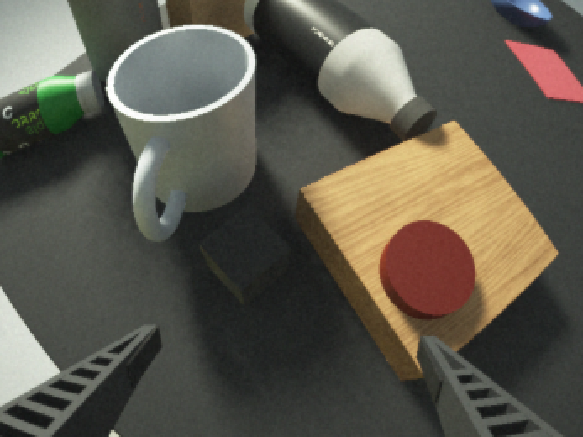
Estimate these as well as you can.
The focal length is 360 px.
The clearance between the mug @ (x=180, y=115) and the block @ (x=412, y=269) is 36 mm.
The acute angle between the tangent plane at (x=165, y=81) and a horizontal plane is 90°.
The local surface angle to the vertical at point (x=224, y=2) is 0°.
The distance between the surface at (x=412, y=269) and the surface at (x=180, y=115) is 122 mm.
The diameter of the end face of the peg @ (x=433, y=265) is 47 mm.
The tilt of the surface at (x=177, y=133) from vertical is 0°.
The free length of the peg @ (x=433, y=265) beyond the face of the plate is 11 mm.
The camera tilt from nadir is 27°.
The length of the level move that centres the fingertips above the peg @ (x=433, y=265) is 79 mm.
